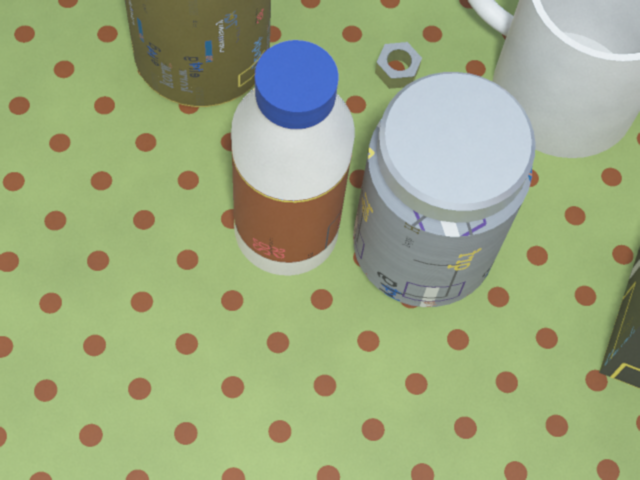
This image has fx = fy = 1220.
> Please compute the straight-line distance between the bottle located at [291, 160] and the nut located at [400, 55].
~158 millimeters.
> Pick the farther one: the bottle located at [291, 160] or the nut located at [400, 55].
The nut.
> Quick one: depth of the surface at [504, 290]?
~552 millimeters.
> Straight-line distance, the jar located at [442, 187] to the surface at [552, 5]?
~169 millimeters.
